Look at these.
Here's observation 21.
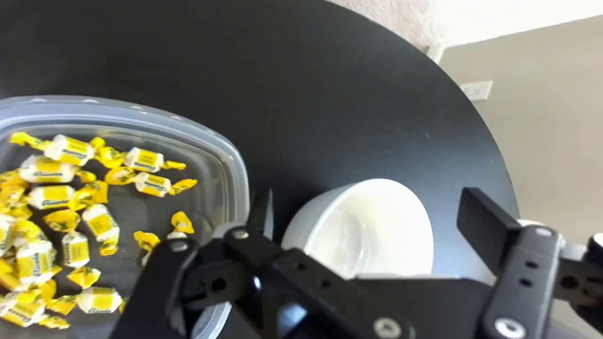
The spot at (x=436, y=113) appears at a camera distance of 45.5 centimetres.
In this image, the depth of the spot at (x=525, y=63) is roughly 110.8 centimetres.
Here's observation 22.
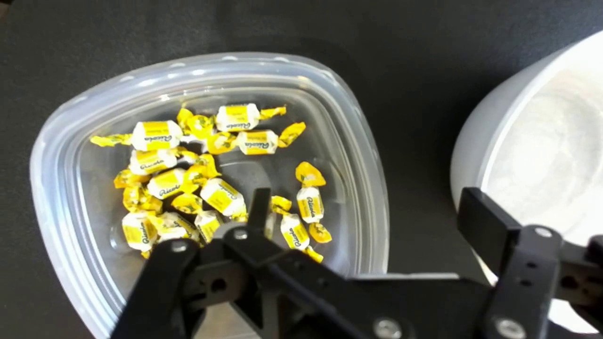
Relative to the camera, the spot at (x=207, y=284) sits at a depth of 11.2 centimetres.
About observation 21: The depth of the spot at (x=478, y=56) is 126.9 centimetres.
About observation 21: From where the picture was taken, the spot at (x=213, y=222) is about 28.1 centimetres away.
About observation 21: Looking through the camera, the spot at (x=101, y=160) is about 24.0 centimetres away.
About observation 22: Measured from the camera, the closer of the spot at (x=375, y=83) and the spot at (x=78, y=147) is the spot at (x=78, y=147).
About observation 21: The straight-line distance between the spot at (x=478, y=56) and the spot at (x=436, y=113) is 99.9 centimetres.
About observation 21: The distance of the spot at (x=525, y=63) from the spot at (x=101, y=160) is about 126.1 centimetres.
